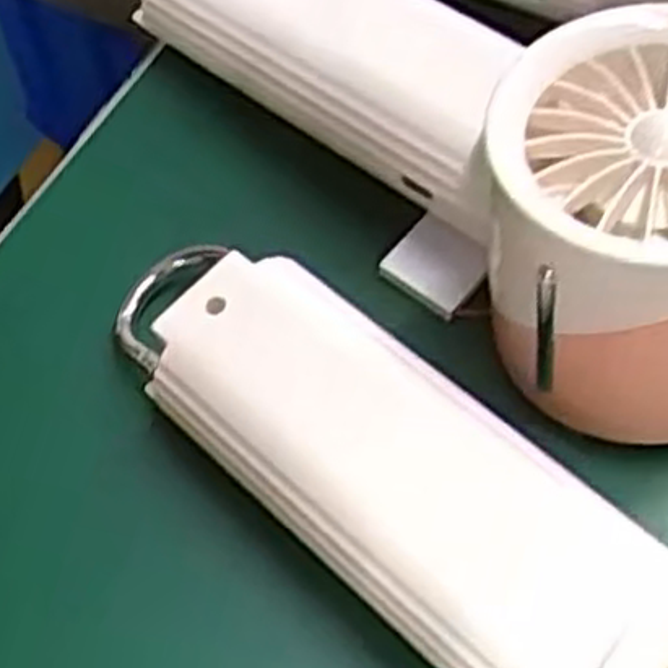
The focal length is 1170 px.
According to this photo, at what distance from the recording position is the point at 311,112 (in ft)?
0.839

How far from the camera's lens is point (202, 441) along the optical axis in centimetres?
22.9

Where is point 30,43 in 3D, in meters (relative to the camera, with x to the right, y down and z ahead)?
(-0.268, -0.257, 1.036)

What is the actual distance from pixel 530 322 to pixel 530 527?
4.3 centimetres

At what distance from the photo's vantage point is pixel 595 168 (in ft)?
0.691

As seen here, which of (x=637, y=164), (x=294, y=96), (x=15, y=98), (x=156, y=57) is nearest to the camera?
(x=637, y=164)

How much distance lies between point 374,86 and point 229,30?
41mm

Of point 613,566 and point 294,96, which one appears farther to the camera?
point 294,96

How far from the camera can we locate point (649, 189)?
0.208m

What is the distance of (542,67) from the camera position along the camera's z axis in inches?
8.81

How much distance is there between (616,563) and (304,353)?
6.9 centimetres

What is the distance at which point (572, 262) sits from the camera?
19.8 centimetres

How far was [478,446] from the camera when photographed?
0.207 metres

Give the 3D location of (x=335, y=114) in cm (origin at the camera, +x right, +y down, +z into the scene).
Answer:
(0.0, -4.7, 25.0)

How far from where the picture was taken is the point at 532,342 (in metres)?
0.226

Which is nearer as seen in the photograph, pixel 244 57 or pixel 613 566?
pixel 613 566

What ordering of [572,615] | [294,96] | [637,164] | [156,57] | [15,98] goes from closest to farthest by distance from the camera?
[572,615] → [637,164] → [294,96] → [156,57] → [15,98]

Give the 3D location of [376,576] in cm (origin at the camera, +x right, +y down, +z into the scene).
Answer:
(0.7, 4.2, 20.0)

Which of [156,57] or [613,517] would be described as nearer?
[613,517]

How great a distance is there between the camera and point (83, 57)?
3.211 ft

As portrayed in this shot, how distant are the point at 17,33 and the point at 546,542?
0.952 meters

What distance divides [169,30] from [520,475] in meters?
0.144

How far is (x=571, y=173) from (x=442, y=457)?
0.184ft
